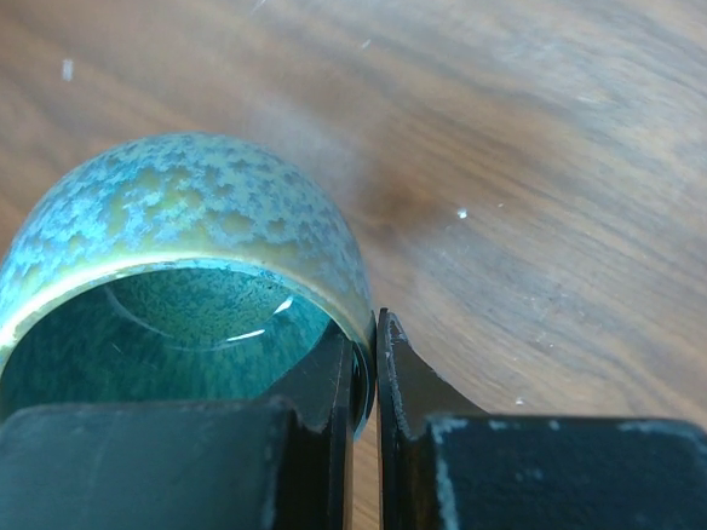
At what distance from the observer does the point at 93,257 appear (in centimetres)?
9.5

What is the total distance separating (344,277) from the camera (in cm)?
11.7

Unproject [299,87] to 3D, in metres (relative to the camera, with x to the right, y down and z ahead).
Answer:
(-0.030, -0.101, 0.270)

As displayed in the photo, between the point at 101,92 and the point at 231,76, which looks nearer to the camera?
the point at 231,76

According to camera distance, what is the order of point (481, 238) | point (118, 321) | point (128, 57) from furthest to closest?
point (128, 57)
point (481, 238)
point (118, 321)

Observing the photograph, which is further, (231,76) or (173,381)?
(231,76)

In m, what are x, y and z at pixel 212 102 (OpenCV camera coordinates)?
(-0.085, -0.099, 0.291)

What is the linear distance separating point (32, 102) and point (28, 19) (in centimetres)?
5.2

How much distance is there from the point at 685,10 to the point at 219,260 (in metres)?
0.231

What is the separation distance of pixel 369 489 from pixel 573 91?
0.293 metres

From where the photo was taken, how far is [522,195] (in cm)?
24.9

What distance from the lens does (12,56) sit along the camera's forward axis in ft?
1.080

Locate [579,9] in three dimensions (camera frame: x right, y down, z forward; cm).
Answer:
(10.5, -11.9, 21.5)

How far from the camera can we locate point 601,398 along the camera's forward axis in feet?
0.883

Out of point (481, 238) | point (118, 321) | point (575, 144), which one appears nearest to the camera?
point (118, 321)

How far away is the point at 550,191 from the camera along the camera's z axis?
0.244 m

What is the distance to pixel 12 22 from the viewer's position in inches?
12.61

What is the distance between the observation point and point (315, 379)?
0.294ft

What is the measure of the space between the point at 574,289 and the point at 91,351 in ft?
0.749

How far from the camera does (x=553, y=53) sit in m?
0.224

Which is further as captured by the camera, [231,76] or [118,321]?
[231,76]

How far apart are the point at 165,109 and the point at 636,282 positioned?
0.295m

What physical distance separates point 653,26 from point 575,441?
244mm
